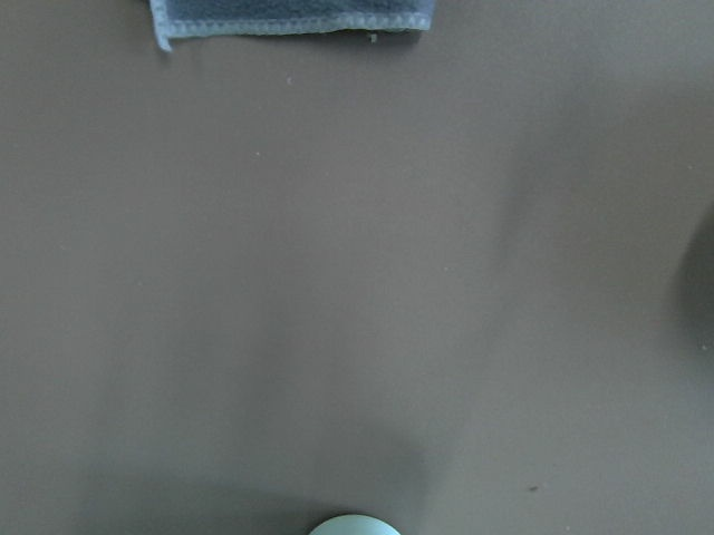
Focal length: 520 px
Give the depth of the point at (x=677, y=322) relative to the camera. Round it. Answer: Approximately 0.23 m.
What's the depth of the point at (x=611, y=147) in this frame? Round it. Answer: The camera is 0.21 m from the point at (x=611, y=147).
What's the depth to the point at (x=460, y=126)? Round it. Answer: The depth is 0.21 m.
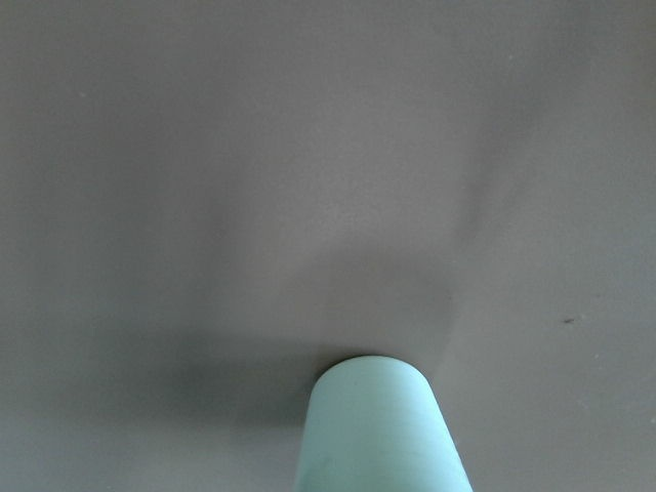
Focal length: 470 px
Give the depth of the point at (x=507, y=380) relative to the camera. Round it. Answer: Approximately 0.23 m.
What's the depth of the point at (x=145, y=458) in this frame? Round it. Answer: The camera is 0.26 m from the point at (x=145, y=458).
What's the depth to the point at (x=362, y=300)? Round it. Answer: The depth is 0.20 m.
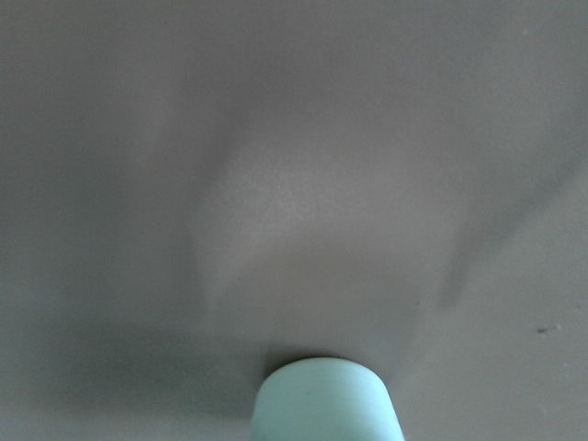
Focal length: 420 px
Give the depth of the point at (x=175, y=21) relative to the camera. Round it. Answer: Approximately 0.10 m.
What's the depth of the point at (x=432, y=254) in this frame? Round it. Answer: The camera is 0.15 m from the point at (x=432, y=254).
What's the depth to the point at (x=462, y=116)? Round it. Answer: The depth is 0.12 m.
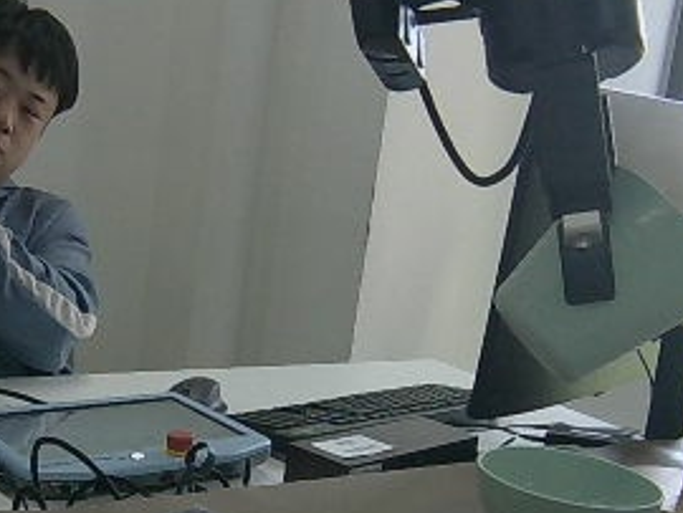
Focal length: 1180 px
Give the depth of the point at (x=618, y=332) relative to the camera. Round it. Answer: Approximately 0.54 m.
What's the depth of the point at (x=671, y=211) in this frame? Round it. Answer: The camera is 0.53 m from the point at (x=671, y=211).
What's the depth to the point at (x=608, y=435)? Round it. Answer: The depth is 1.34 m.
